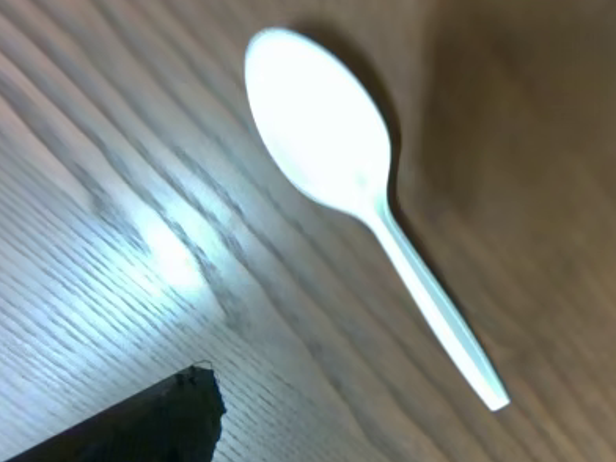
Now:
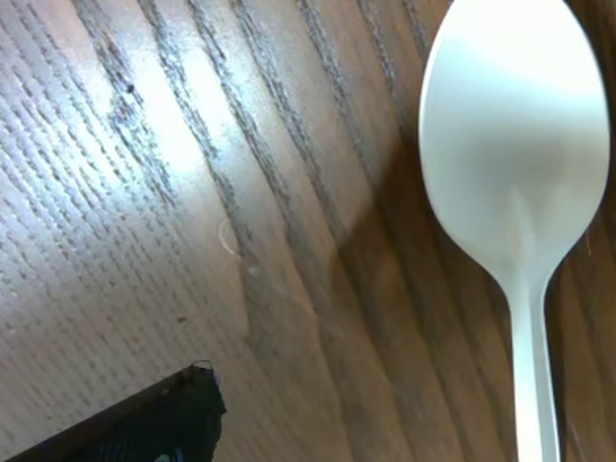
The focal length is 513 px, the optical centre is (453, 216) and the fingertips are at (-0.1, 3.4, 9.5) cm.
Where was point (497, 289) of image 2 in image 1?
[363, 224]
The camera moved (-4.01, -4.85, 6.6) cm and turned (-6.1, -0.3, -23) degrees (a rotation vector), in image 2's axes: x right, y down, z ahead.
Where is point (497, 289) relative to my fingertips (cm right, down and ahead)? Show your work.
Match in image 1: (363, 224)
Lens distortion: small
Without the rotation = (363, 224) rotated by (6.1, 0.3, 23) degrees = (380, 135)
Parallax in y = 135 - 289 = -154 px
Pixels from centre = 135 - 216 = -81 px
Depth = (focal length * move down - pixels from centre * move ahead) / parallax = (513 * (-4.85) - (-81) * 6.6) / (-154) = (-2488.05 - (-534.6)) / (-154) = -1953.45 / (-154) = 12.7 cm
Right of the camera = (x - centre x) * depth / focal length = (497 - 453) * 12.7 / 513 = 1.1 cm
Down from the camera = (y - centre y) * depth / focal length = (289 - 216) * 12.7 / 513 = 1.8 cm
From the fingertips = (right, down, depth) - fingertips = (1.1, 1.8, 12.7) - (-0.1, 3.4, 9.5) = (1.2, -1.6, 3.2) cm
Between the fingers? no
